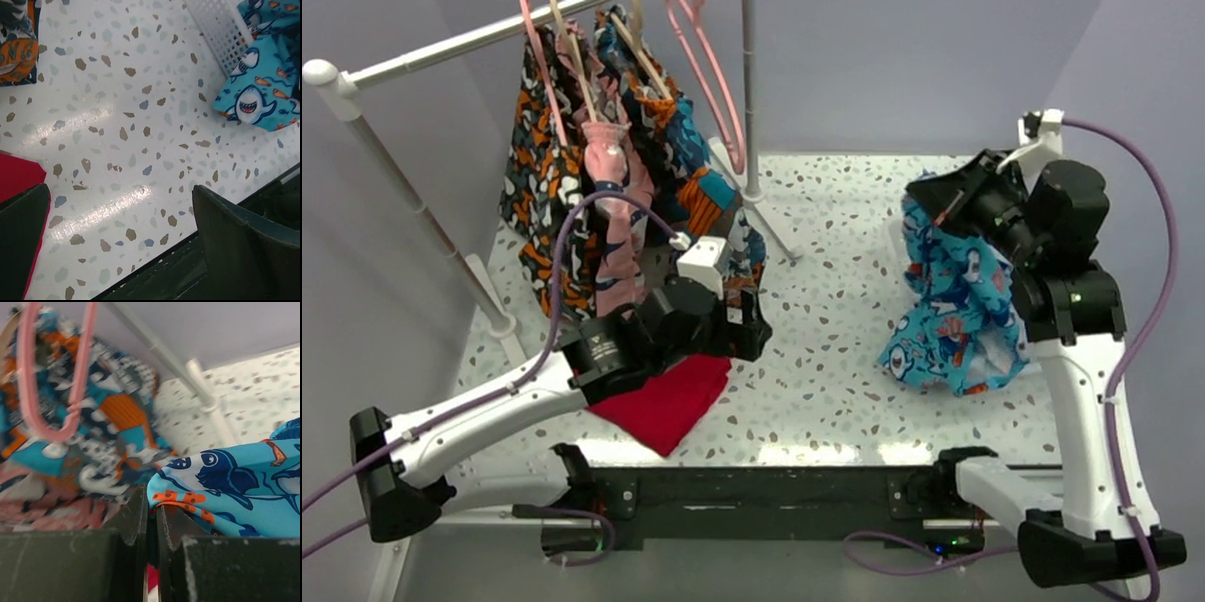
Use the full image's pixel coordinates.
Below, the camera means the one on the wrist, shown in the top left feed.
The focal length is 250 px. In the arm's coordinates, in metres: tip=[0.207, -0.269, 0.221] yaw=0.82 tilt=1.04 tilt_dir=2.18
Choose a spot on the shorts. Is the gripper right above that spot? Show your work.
Shorts: at (282, 71)
Where the gripper would land: (73, 189)
Error right in the image ≈ 0.260 m
Error up in the image ≈ 0.162 m
Image right, in the arm's axes = (cos(yaw), sin(yaw)) = (cos(0.82), sin(0.82)) = (0.682, 0.731)
Image up, in the arm's axes = (-sin(yaw), cos(yaw)) = (-0.731, 0.682)
Move = error right × image right + error up × image up = 0.260 × (0.682, 0.731) + 0.162 × (-0.731, 0.682) = (0.059, 0.301) m
Target = tip + move = (0.207, -0.269) + (0.059, 0.301) = (0.266, 0.032) m
Length of the move = √(0.059² + 0.301²) = 0.307 m
Lined up (within 0.02 m)? 0.307 ≥ 0.02, so no
